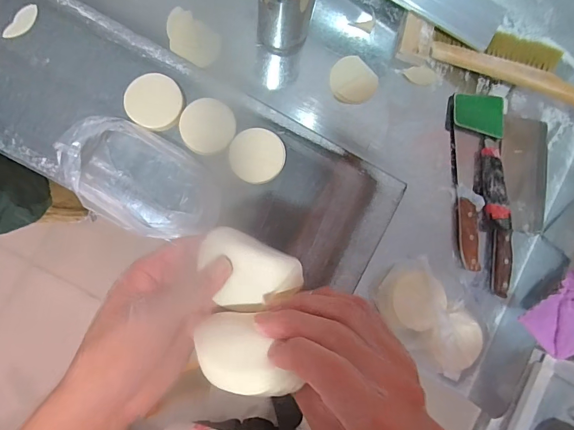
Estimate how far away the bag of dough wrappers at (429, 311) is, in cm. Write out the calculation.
Edge pixels: (390, 270), (469, 367)
Real span ≈ 19.8 cm
Span in the image = √((469 - 390)² + (367 - 270)²) = 125 px
Focal length ≈ 360 px
Distance from the camera = focal length · real span / span in the image = 360 · 19.8 / 125 = 57.0 cm
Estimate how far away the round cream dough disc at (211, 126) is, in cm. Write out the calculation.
Edge pixels: (178, 126), (236, 126)
Real span ≈ 9.3 cm
Span in the image = 236 - 178 = 58 px
Distance from the camera = focal length · real span / span in the image = 360 · 9.3 / 58 = 57.7 cm
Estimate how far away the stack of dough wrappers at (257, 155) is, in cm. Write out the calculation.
Edge pixels: (228, 155), (286, 155)
Real span ≈ 9.2 cm
Span in the image = 286 - 228 = 58 px
Distance from the camera = focal length · real span / span in the image = 360 · 9.2 / 58 = 57.1 cm
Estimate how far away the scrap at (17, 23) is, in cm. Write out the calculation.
Edge pixels: (35, 4), (9, 38)
Real span ≈ 6.7 cm
Span in the image = √((35 - 9)² + (38 - 4)²) = 43 px
Distance from the camera = focal length · real span / span in the image = 360 · 6.7 / 43 = 56.1 cm
